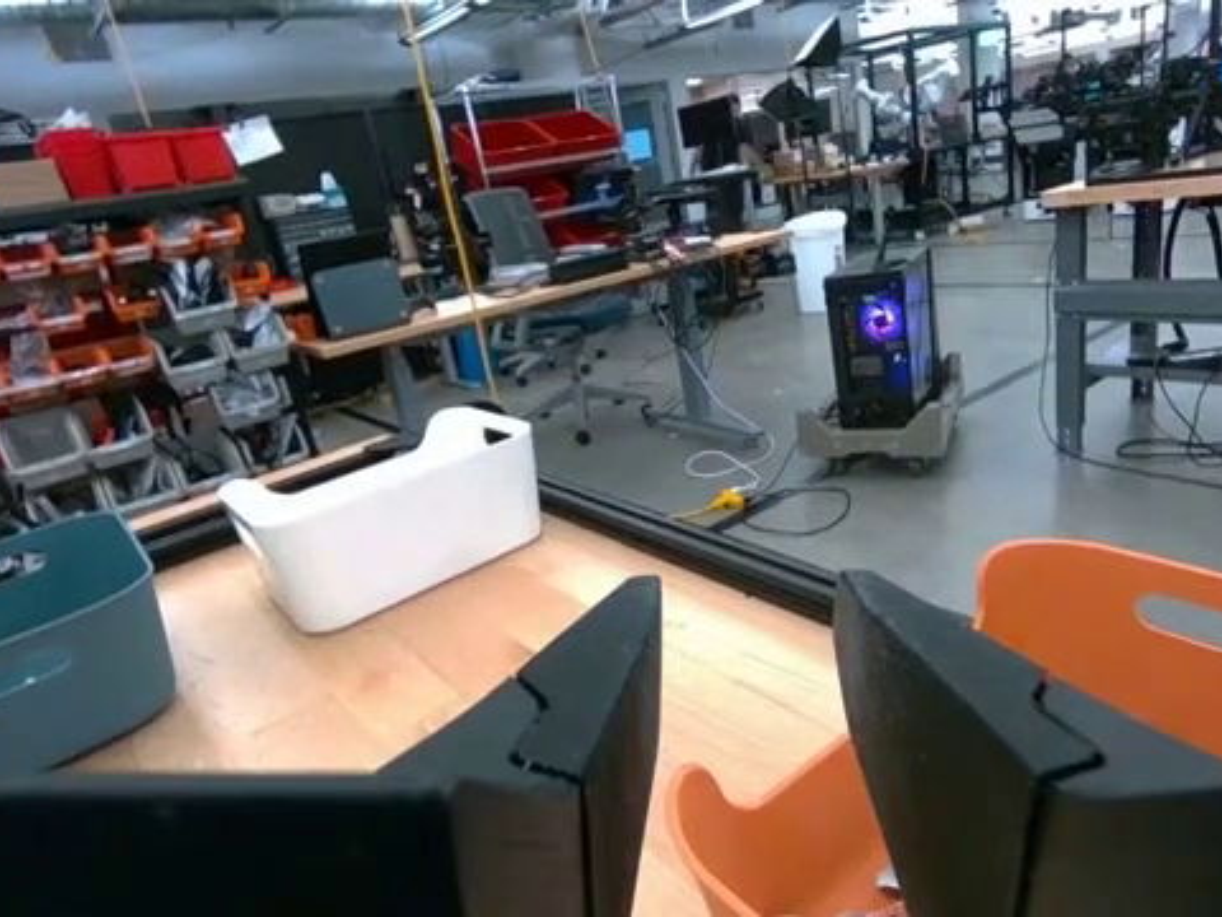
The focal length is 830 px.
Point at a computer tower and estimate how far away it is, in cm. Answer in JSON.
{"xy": [879, 301], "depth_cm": 258.9}
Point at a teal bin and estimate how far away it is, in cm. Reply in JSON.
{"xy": [19, 671], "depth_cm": 40.0}
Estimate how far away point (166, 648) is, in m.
0.462
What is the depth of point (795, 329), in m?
4.859
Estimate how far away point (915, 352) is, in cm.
266.4
